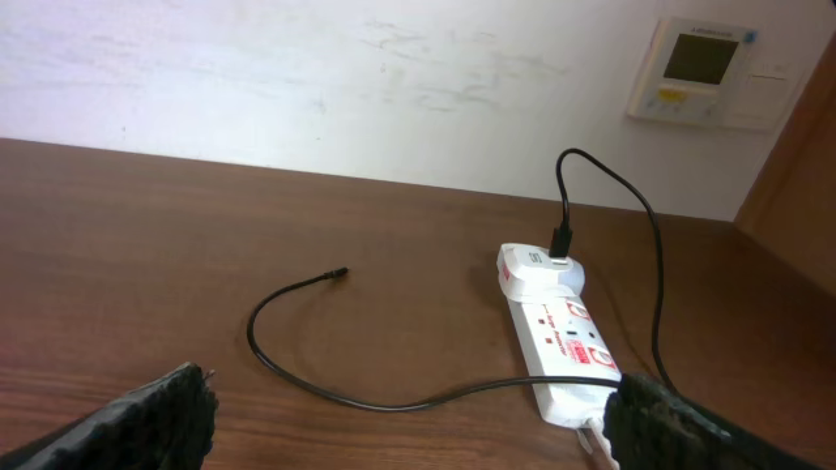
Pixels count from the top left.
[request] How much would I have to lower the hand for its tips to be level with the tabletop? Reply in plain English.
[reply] The fingertips are 17.0 cm off the tabletop.
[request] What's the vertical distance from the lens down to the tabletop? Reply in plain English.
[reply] The camera is 24.6 cm above the tabletop.
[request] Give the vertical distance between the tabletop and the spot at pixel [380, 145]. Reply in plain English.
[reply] Relative to the tabletop, the height of the spot at pixel [380, 145] is 5.4 cm.
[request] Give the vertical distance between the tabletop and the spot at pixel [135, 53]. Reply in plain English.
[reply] Relative to the tabletop, the height of the spot at pixel [135, 53] is 13.3 cm.
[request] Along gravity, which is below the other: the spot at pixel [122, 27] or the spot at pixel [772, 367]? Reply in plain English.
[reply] The one that's lower is the spot at pixel [772, 367].
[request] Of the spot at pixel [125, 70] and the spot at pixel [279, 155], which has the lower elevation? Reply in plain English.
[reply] Of the spot at pixel [125, 70] and the spot at pixel [279, 155], the spot at pixel [279, 155] is lower.
